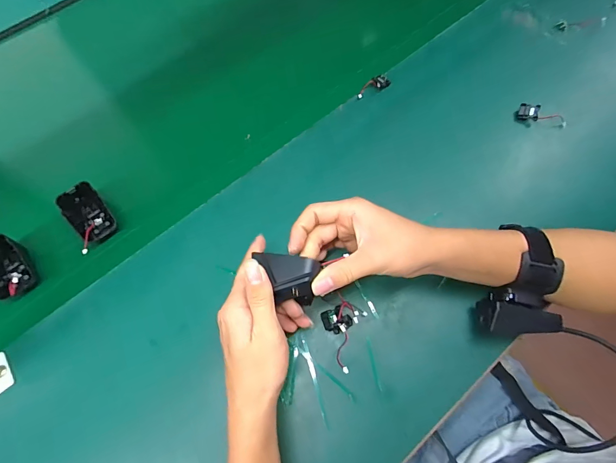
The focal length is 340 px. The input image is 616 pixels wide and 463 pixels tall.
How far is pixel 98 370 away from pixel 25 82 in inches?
24.18

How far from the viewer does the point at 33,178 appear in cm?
71.0

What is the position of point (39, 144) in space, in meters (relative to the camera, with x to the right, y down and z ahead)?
(-0.564, -0.184, 0.704)

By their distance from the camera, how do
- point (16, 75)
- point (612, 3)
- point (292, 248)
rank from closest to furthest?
point (292, 248), point (612, 3), point (16, 75)

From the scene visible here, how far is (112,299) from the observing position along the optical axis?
0.41m

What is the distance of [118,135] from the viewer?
79.4 centimetres

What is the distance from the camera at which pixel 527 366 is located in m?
0.52

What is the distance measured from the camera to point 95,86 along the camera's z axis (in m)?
0.73

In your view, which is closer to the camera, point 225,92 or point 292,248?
point 292,248

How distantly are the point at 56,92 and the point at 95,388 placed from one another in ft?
2.06

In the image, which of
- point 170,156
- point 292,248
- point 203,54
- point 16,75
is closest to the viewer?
point 292,248

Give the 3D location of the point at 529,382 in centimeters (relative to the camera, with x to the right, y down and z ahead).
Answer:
(31.4, 21.3, 49.6)

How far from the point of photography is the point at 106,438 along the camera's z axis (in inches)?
14.41

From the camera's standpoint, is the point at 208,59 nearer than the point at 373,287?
No

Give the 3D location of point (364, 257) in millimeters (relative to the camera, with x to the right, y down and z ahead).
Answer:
(48, 21, 292)

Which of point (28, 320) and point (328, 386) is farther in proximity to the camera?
point (28, 320)

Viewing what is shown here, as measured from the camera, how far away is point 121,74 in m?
0.74

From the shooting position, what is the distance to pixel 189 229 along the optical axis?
41.6 cm

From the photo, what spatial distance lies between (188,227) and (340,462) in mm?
295

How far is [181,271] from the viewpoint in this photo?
407 mm

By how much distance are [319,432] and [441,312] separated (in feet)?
0.56

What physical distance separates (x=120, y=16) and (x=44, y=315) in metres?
0.61

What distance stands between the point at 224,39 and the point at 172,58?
0.418 ft
